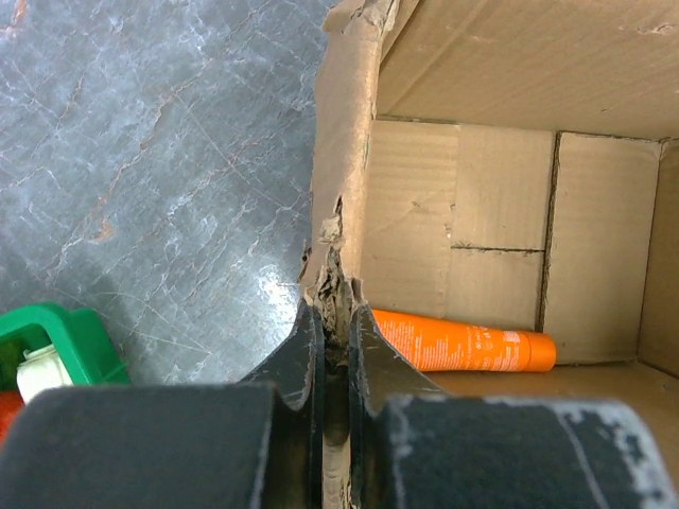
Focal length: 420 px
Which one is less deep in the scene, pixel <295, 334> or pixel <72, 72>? Pixel <295, 334>.
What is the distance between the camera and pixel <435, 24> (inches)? Approx. 6.3in.
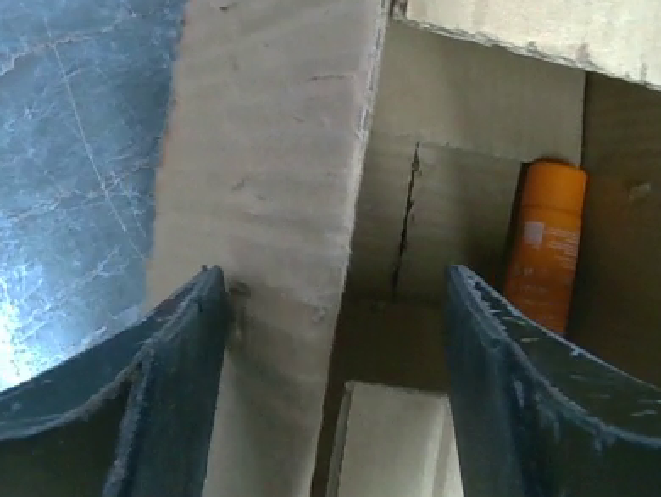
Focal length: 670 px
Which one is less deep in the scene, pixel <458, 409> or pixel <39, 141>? Pixel <458, 409>.
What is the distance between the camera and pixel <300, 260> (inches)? Approx. 4.9in.
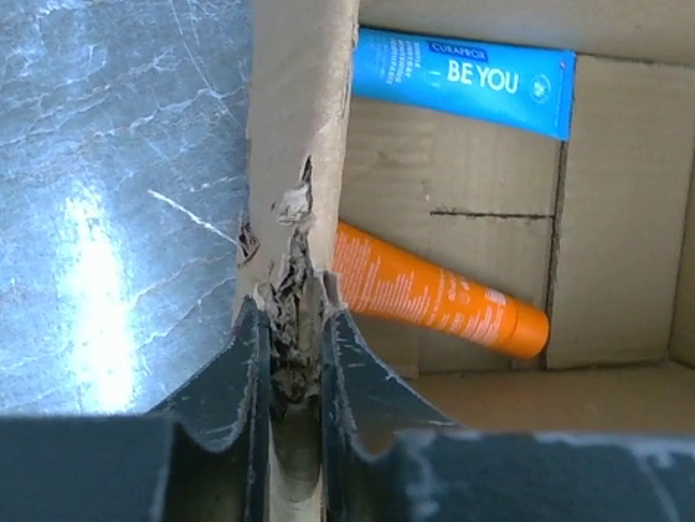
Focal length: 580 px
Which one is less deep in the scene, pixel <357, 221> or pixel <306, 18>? Pixel <306, 18>.
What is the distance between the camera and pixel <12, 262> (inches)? Approx. 10.6in.
